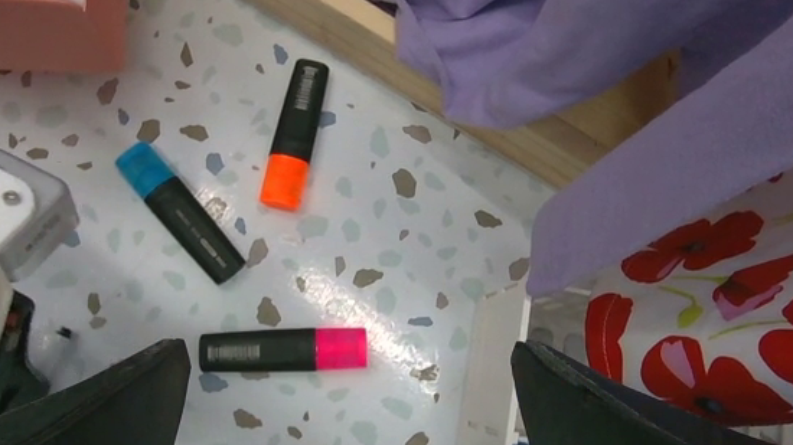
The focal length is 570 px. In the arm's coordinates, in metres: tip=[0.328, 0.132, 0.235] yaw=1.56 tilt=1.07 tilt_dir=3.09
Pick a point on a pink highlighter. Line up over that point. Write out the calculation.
Pink highlighter: at (328, 347)
Spot straight below the gripper: (328, 379)
Offset right in the picture ≈ 0.000 m
Offset up in the picture ≈ 0.019 m
Picture right, in the arm's axes = (cos(yaw), sin(yaw)) = (cos(1.56), sin(1.56)) = (0.011, 1.000)
Picture up, in the arm's axes = (-sin(yaw), cos(yaw)) = (-1.000, 0.011)
Move = offset right × picture right + offset up × picture up = 0.000 × (0.011, 1.000) + 0.019 × (-1.000, 0.011) = (-0.019, 0.000) m
New position = tip + move = (0.328, 0.132) + (-0.019, 0.000) = (0.309, 0.132) m
Length of the move = √((-0.019)² + 0.000²) = 0.019 m
Lined up to begin with (within 0.02 m)? 0.019 < 0.02, so yes
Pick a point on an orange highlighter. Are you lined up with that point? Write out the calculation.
Orange highlighter: at (299, 124)
Spot straight below the gripper: (328, 379)
Offset right in the picture ≈ -0.021 m
Offset up in the picture ≈ 0.167 m
Picture right, in the arm's axes = (cos(yaw), sin(yaw)) = (cos(1.56), sin(1.56)) = (0.011, 1.000)
Picture up, in the arm's axes = (-sin(yaw), cos(yaw)) = (-1.000, 0.011)
Move = offset right × picture right + offset up × picture up = -0.021 × (0.011, 1.000) + 0.167 × (-1.000, 0.011) = (-0.167, -0.019) m
New position = tip + move = (0.328, 0.132) + (-0.167, -0.019) = (0.161, 0.113) m
Length of the move = √((-0.167)² + (-0.019)²) = 0.168 m
Lined up (within 0.02 m)? 0.168 ≥ 0.02, so no
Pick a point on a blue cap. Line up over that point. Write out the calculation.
Blue cap: at (144, 169)
Spot straight below the gripper: (328, 379)
Offset right in the picture ≈ -0.118 m
Offset up in the picture ≈ 0.133 m
Picture right, in the arm's axes = (cos(yaw), sin(yaw)) = (cos(1.56), sin(1.56)) = (0.011, 1.000)
Picture up, in the arm's axes = (-sin(yaw), cos(yaw)) = (-1.000, 0.011)
Move = offset right × picture right + offset up × picture up = -0.118 × (0.011, 1.000) + 0.133 × (-1.000, 0.011) = (-0.134, -0.117) m
New position = tip + move = (0.328, 0.132) + (-0.134, -0.117) = (0.194, 0.015) m
Length of the move = √((-0.134)² + (-0.117)²) = 0.178 m
Lined up to begin with (within 0.02 m)? 0.178 ≥ 0.02, so no
